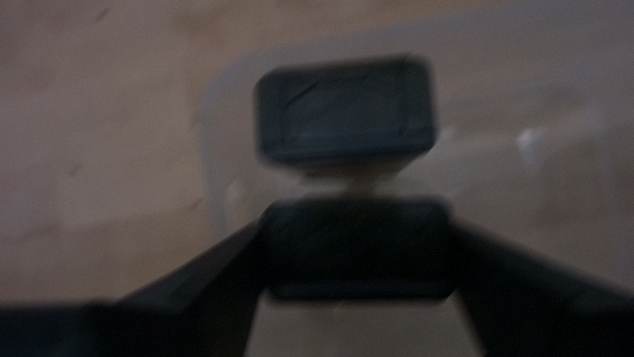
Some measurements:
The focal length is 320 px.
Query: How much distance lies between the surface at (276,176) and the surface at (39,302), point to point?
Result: My estimate is 17.4 cm.
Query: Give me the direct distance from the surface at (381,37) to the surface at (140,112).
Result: Approximately 15.6 cm.
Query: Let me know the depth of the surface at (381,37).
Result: The camera is 18.8 cm from the surface at (381,37).
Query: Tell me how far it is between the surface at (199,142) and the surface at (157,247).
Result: 7.1 cm
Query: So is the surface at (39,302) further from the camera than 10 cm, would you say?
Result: yes
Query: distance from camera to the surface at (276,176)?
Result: The surface at (276,176) sits about 19.1 cm away.
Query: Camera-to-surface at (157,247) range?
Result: Around 19.8 cm.
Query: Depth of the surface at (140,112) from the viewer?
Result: It's 20.2 cm away.
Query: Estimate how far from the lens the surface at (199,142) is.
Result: I'd say 19.7 cm.
